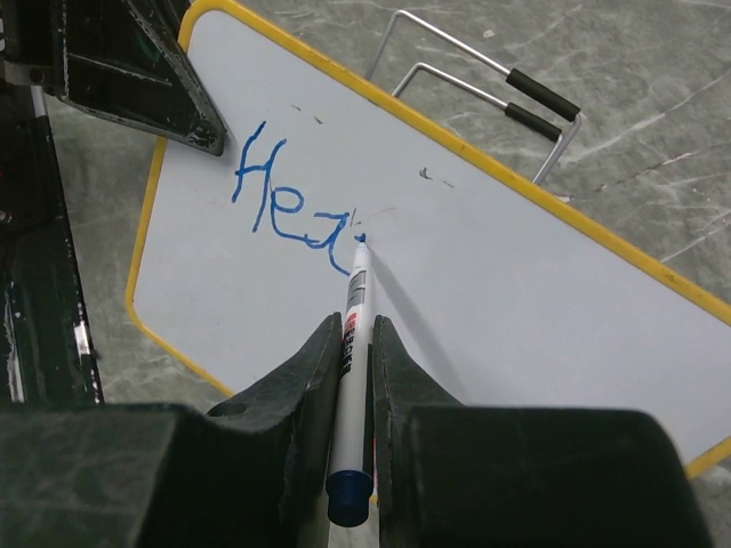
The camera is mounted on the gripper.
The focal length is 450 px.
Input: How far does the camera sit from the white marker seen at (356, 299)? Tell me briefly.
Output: Its depth is about 16.1 cm.
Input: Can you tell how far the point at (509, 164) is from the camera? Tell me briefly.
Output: About 38.9 cm.
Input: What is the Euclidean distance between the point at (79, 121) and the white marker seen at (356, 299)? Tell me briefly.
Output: 43.2 cm or so.
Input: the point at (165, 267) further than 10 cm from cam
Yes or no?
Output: yes
